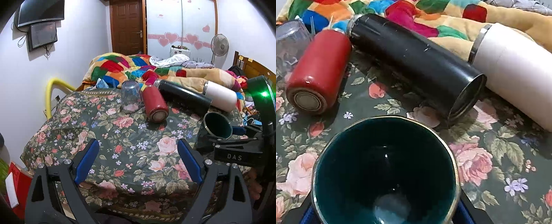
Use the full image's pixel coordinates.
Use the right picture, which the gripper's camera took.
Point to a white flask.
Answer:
(528, 77)

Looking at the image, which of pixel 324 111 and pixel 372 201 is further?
pixel 324 111

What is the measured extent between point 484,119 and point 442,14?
52.8 centimetres

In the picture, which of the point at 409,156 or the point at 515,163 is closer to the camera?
the point at 409,156

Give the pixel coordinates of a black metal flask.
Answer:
(417,65)

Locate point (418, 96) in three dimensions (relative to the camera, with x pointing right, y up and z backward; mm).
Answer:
(6, 18, -238)

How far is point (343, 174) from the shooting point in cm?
10.7

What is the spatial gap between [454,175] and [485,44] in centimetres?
16.5

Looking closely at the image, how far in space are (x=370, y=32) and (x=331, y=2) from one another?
47.4cm

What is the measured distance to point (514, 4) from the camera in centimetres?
56.2

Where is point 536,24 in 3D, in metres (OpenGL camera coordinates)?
(0.377, 0.275, -0.480)

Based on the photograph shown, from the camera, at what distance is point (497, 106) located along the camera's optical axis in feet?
0.773

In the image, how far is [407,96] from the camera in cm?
23.7

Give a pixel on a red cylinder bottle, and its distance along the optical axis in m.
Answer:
(319, 72), 0.190 m

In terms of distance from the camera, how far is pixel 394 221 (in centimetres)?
12.5

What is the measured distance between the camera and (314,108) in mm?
199

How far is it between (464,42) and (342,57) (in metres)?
0.334

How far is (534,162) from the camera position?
190 mm

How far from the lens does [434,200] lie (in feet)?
0.347

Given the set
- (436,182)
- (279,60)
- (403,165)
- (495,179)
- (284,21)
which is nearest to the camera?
(436,182)
